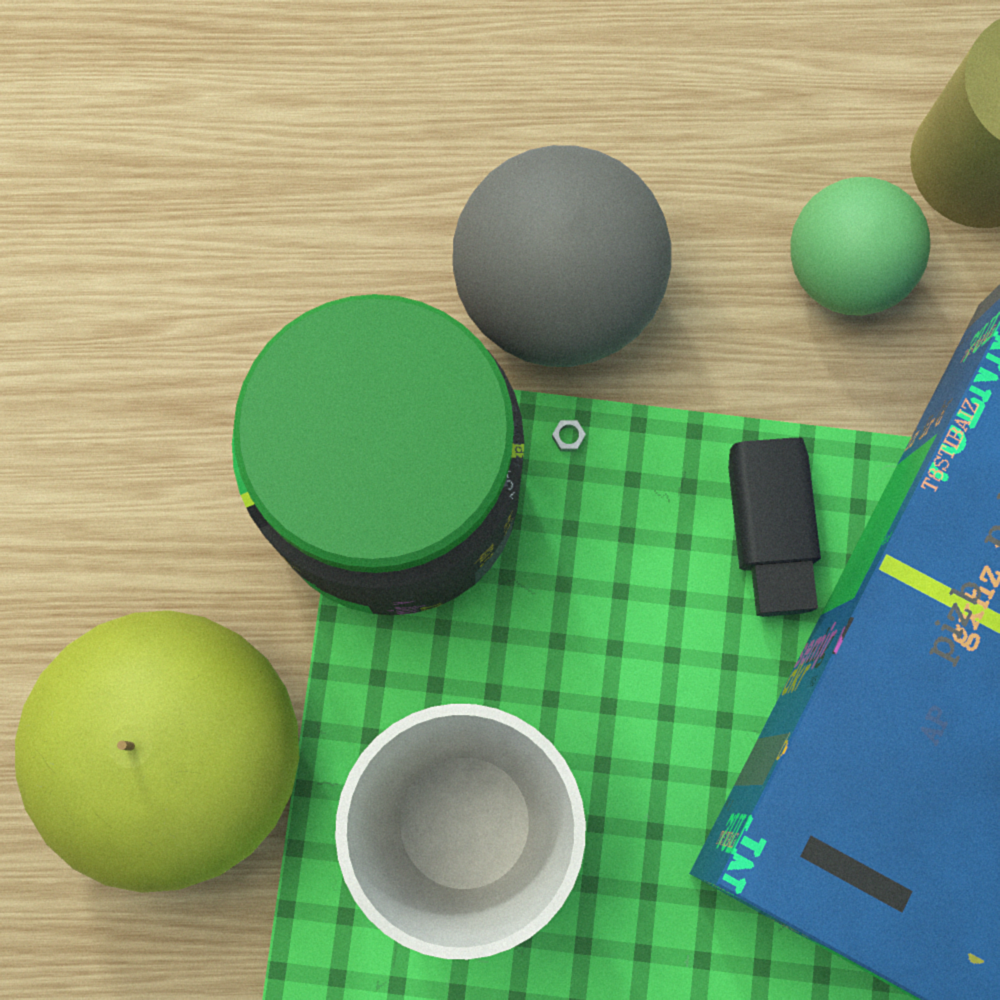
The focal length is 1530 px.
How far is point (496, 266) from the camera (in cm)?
46.6
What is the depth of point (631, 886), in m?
0.49
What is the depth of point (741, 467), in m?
0.50
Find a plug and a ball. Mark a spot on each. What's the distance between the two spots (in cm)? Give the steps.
Plug: at (775, 523), depth ≈ 49.6 cm
Ball: at (561, 256), depth ≈ 45.9 cm
Difference in the image plane ≈ 10.8 cm
Depth difference = 49.6 − 45.9 = 3.7 cm
Total distance = √(difference in the image plane² + depth difference²) = √(10.8² + 3.7²) = 11.4 cm
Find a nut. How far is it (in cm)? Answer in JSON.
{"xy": [568, 425], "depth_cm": 51.4}
